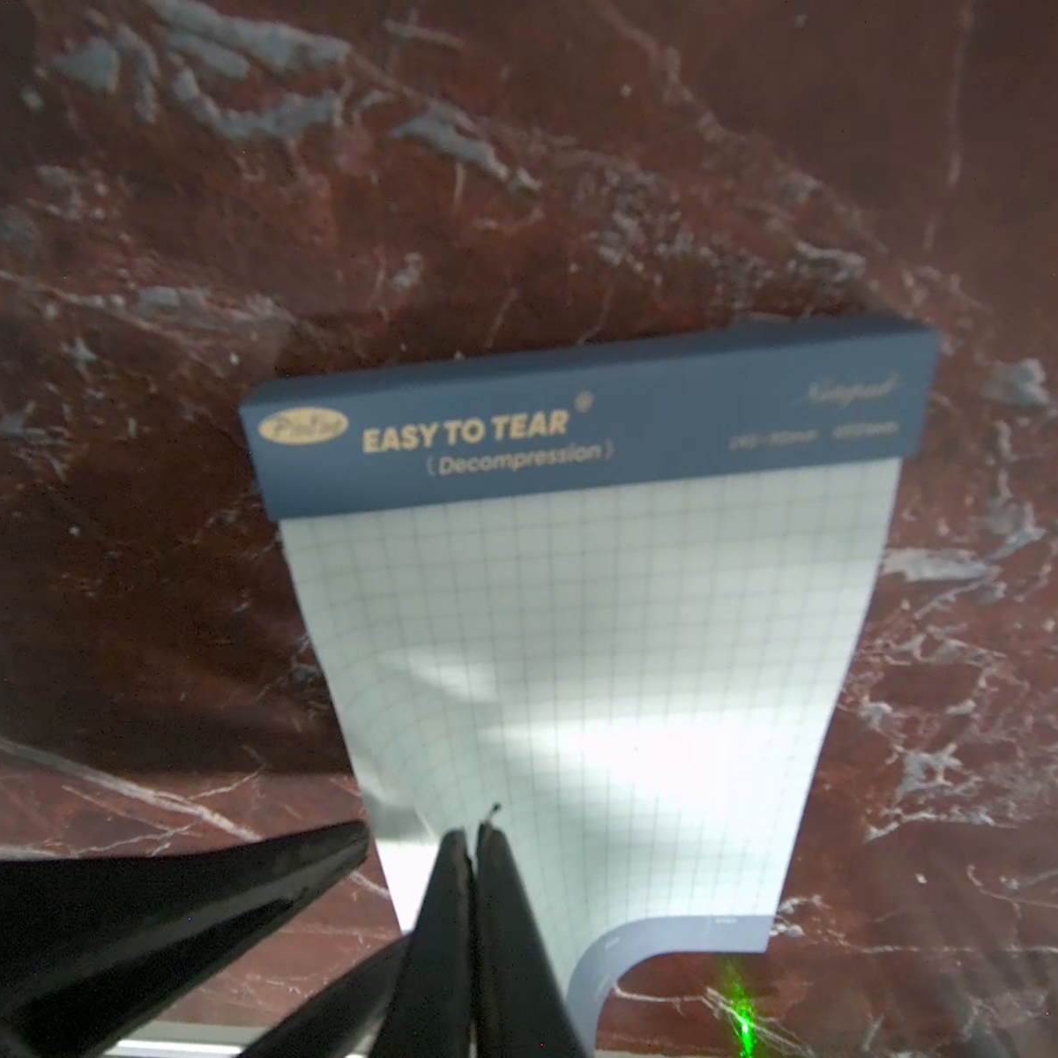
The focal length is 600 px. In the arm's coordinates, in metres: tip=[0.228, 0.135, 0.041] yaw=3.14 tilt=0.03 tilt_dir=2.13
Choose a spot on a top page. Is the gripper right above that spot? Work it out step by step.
Top page: at (590, 659)
Where the gripper would land: (471, 706)
Gap right in the image: about 0.023 m
Gap up in the image: about 0.012 m
Image right, in the arm's axes = (cos(yaw), sin(yaw)) = (cos(3.14), sin(3.14)) = (-1.000, 0.002)
Image up, in the arm's axes = (-sin(yaw), cos(yaw)) = (-0.002, -1.000)
Move = gap right * image right + gap up * image up = 0.023 * (-1.000, 0.002) + 0.012 * (-0.002, -1.000) = (-0.023, -0.012) m
Target = tip + move = (0.228, 0.135) + (-0.023, -0.012) = (0.205, 0.123) m
Distance to move = sqrt((-0.023)^2 + (-0.012)^2) = 0.026 m
Lined up (within 0.02 m)? 0.026 >= 0.02, so no
